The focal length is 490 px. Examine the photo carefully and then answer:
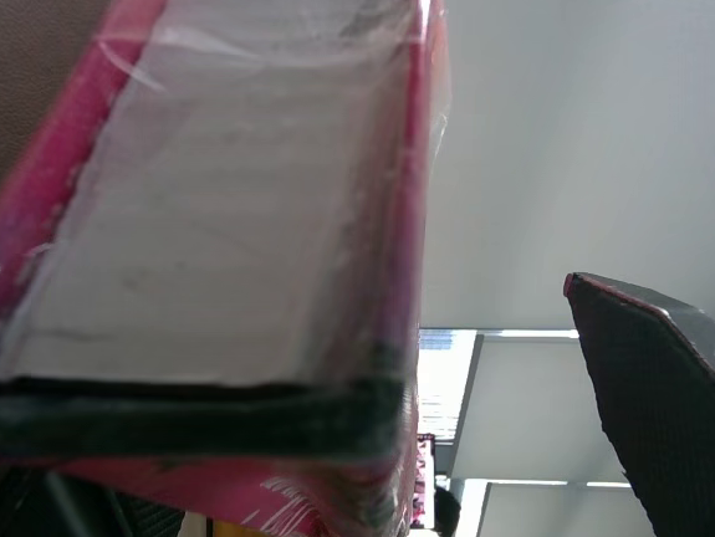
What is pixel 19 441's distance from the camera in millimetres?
62

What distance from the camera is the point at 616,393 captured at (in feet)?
0.266

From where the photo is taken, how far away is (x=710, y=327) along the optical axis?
2.80 inches

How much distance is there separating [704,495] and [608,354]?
0.025 meters

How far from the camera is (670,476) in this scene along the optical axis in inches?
2.73

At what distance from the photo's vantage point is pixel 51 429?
0.203ft

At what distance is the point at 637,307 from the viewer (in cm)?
7.7

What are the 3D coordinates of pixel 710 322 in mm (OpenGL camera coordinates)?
(52, -8, -72)

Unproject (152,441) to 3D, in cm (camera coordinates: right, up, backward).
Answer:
(-2.4, -2.0, -5.7)

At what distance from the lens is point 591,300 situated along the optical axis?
0.298ft

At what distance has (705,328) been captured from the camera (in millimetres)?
70

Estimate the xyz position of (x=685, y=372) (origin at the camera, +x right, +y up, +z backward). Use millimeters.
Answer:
(45, -14, -67)

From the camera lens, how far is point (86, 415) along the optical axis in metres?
0.059

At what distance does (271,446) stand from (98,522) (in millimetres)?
30
